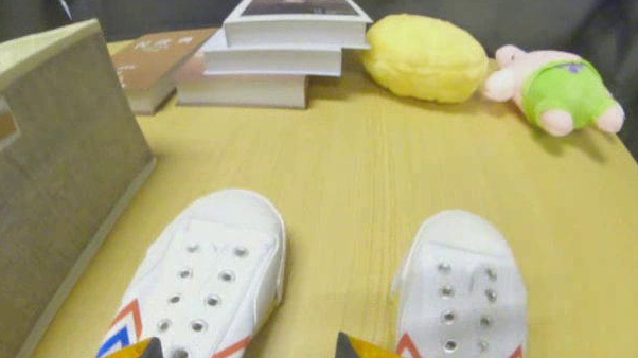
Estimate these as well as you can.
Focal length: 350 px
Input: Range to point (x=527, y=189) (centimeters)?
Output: 31.8 cm
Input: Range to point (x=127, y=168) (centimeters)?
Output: 28.5 cm
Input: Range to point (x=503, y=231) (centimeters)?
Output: 27.5 cm
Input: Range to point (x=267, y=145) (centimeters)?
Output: 34.9 cm
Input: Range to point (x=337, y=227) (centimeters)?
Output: 27.3 cm
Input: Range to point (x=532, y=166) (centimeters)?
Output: 34.7 cm
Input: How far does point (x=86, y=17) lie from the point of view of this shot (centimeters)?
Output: 76.4 cm
